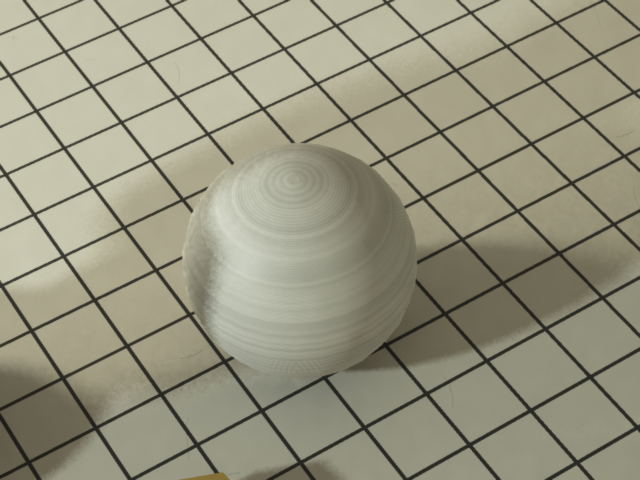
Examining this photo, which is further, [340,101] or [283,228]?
[340,101]

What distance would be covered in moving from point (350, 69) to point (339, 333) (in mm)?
151

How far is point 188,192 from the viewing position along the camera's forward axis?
54.6cm

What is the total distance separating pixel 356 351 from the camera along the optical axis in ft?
1.527

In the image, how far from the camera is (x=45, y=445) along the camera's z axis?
0.483 metres

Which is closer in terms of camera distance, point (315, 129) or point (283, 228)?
point (283, 228)

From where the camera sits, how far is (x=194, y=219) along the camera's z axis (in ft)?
1.540

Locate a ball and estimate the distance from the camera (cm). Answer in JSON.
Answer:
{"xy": [299, 260], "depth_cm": 44.7}

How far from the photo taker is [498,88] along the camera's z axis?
57.2 cm

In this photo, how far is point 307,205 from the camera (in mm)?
451

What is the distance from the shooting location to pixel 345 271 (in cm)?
45.0

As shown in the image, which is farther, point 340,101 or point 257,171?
point 340,101

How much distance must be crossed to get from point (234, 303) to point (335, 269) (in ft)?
0.096

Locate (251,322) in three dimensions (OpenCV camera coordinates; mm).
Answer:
(-18, 22, 455)

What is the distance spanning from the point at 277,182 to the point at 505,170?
0.116m

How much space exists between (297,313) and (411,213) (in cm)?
9.7

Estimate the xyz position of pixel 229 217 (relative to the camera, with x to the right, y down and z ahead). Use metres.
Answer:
(-0.024, -0.006, 0.456)

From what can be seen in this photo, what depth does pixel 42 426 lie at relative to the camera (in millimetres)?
487
